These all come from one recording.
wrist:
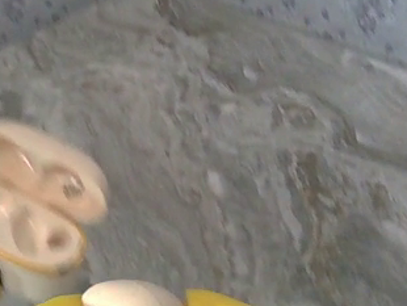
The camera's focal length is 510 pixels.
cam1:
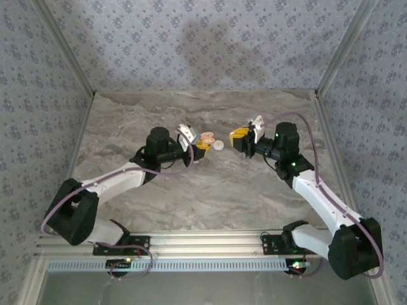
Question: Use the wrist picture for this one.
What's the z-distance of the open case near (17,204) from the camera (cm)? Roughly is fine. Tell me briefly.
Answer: Roughly 16 cm.

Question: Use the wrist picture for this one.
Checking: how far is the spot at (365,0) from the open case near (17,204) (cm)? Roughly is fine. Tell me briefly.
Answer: Estimated: 51 cm.

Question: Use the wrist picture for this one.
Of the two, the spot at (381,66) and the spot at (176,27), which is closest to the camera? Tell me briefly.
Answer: Should be the spot at (381,66).

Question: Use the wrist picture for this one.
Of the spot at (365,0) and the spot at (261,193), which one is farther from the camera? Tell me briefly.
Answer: The spot at (365,0) is more distant.

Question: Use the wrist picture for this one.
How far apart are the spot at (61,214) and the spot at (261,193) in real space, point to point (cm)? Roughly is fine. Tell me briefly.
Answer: Close to 32 cm.

